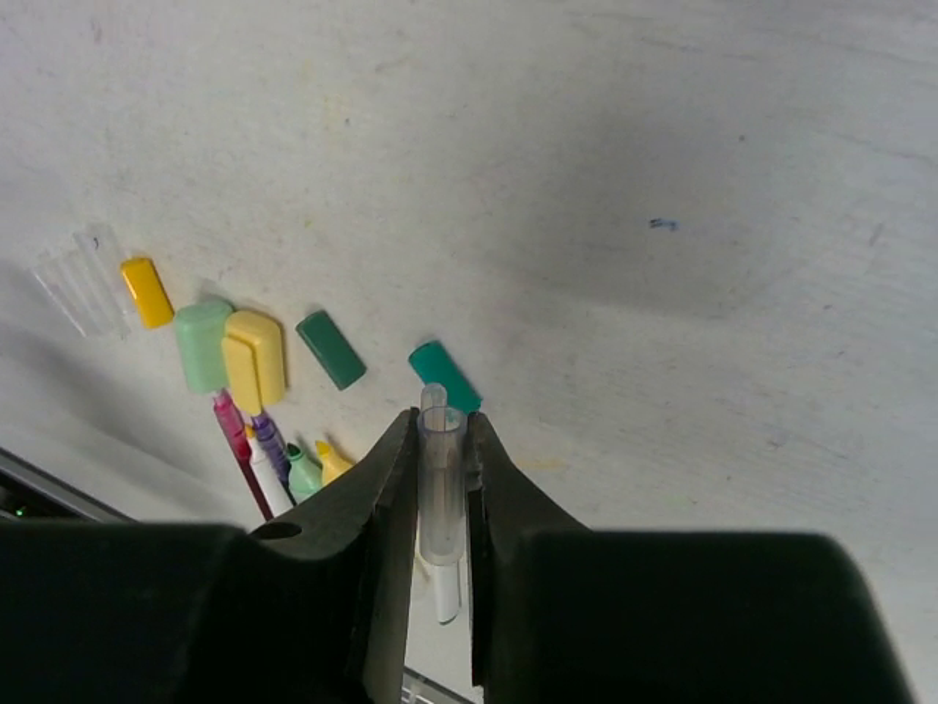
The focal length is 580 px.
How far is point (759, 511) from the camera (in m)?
0.19
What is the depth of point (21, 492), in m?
0.50
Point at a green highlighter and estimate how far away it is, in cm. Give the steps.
Pixel: (327, 343)
Edge pixels: (308, 317), (354, 380)
Span in pixels = sqrt((354 - 308)^2 + (380 - 317)^2) = 78 px
True span ≈ 3.0 cm
Depth = focal length * true span / span in pixels = 580 * 3.0 / 78 = 22.3 cm
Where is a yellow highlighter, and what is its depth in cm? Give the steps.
Pixel: (252, 343)
Edge pixels: (226, 365), (283, 361)
Span in pixels = sqrt((283 - 226)^2 + (365 - 361)^2) = 57 px
True span ≈ 2.3 cm
Depth = focal length * true span / span in pixels = 580 * 2.3 / 57 = 23.4 cm
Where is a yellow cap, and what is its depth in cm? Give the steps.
Pixel: (141, 277)
Edge pixels: (133, 259), (161, 325)
Span in pixels = sqrt((161 - 133)^2 + (325 - 259)^2) = 72 px
True span ≈ 3.1 cm
Depth = focal length * true span / span in pixels = 580 * 3.1 / 72 = 25.0 cm
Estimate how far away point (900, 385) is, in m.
0.15
